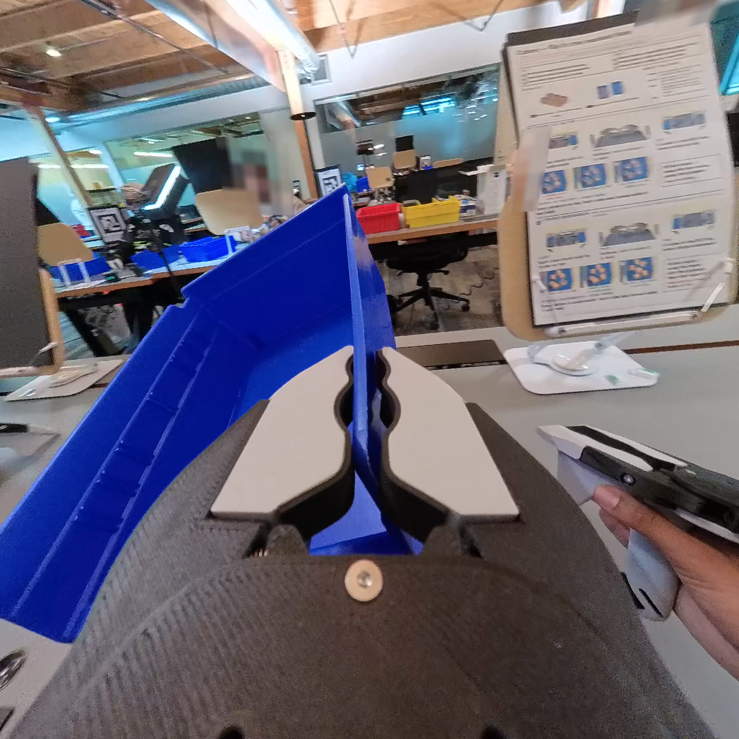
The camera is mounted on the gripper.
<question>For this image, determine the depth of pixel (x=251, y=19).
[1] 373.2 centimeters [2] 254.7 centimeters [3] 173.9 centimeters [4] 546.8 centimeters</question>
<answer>[1] 373.2 centimeters</answer>
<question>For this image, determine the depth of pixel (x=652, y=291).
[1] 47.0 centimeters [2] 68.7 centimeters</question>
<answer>[1] 47.0 centimeters</answer>
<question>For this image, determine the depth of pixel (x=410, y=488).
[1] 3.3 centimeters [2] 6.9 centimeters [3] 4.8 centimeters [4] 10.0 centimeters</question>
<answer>[2] 6.9 centimeters</answer>
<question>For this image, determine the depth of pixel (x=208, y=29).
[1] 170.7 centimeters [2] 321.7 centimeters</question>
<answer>[2] 321.7 centimeters</answer>
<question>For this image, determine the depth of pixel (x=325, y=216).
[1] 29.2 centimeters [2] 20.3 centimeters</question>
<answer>[1] 29.2 centimeters</answer>
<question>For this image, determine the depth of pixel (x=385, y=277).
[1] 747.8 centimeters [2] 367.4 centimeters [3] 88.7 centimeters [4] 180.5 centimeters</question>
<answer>[2] 367.4 centimeters</answer>
